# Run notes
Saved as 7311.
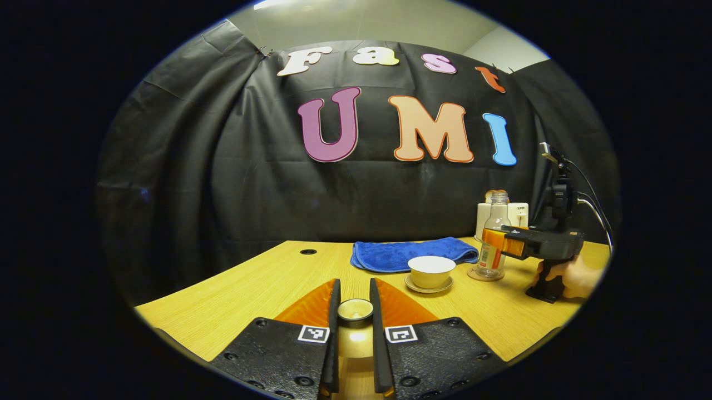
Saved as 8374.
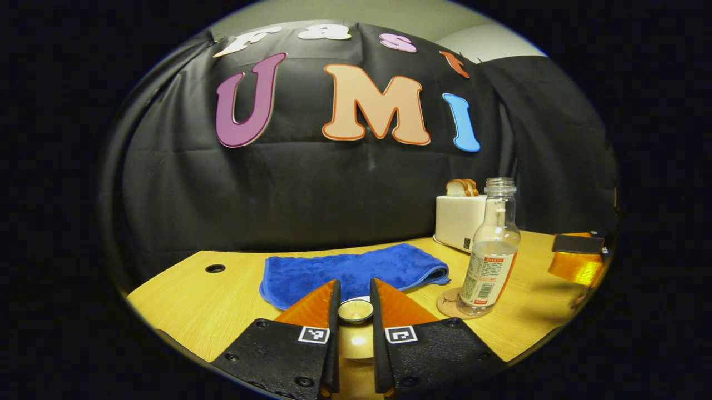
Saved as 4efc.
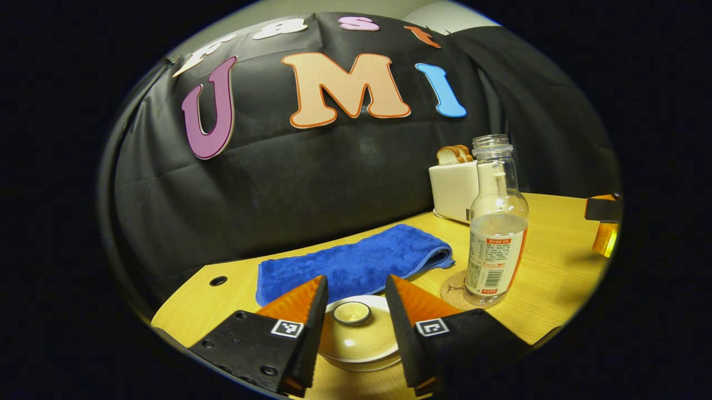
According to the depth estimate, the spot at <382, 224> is 20 in from the camera.
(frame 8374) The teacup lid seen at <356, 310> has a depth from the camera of 4 in.
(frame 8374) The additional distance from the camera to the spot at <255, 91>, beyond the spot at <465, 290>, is 6 in.
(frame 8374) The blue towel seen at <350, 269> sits 11 in from the camera.
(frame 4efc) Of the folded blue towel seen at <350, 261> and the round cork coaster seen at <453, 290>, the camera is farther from the folded blue towel.
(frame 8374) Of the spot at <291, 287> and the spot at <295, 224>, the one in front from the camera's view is the spot at <291, 287>.
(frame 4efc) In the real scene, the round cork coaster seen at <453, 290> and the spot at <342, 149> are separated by 16 in, point to point.
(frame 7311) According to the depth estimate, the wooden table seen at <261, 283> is 11 in from the camera.
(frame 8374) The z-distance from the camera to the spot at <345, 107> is 17 in.
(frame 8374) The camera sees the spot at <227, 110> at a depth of 14 in.
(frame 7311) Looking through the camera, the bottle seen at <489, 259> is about 10 in away.
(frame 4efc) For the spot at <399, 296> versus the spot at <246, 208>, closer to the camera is the spot at <399, 296>.
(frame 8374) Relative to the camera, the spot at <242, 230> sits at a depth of 16 in.
